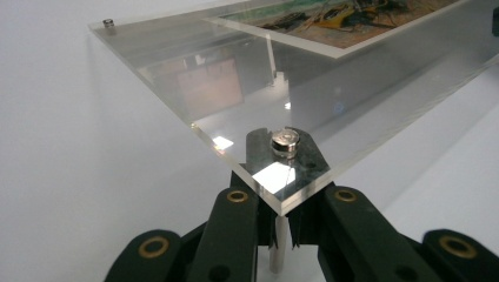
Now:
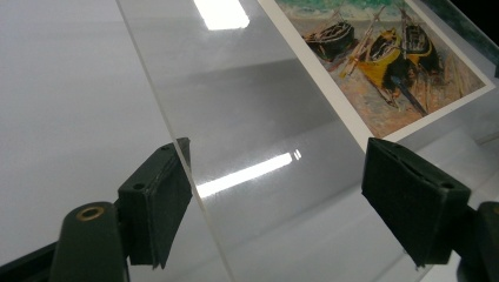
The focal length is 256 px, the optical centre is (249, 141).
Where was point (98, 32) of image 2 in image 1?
[76, 27]
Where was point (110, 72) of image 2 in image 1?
[88, 50]
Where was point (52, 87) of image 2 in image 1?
[39, 67]
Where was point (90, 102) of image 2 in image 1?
[72, 73]
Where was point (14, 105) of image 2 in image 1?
[9, 83]
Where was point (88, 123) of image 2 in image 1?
[72, 86]
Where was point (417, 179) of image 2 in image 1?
on the gripper
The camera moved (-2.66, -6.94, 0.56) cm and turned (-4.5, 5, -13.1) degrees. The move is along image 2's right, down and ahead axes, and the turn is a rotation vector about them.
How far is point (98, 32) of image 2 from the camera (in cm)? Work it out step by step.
In image 1: (76, 27)
Lens distortion: small
Corrected for the turn = (76, 27) rotated by (4.5, -5, 13.1) degrees = (69, -50)
Disparity in y = -50 - 32 = -82 px
Pixels from centre = -50 - 141 = -191 px
Depth = (focal length · move down - pixels from centre · move ahead) / disparity = (256 · (-6.94) - (-191) · 0.56) / (-82) = (-1776.64 - (-106.96)) / (-82) = -1669.68 / (-82) = 20.4 cm
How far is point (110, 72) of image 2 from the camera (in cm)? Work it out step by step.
In image 1: (88, 50)
Lens distortion: small
Corrected for the turn = (88, 50) rotated by (4.5, -5, 13.1) degrees = (78, -20)
Disparity in y = -20 - 72 = -92 px
Pixels from centre = -20 - 141 = -161 px
Depth = (focal length · move down - pixels from centre · move ahead) / disparity = (256 · (-6.94) - (-161) · 0.56) / (-92) = (-1776.64 - (-90.16)) / (-92) = -1686.48 / (-92) = 18.3 cm
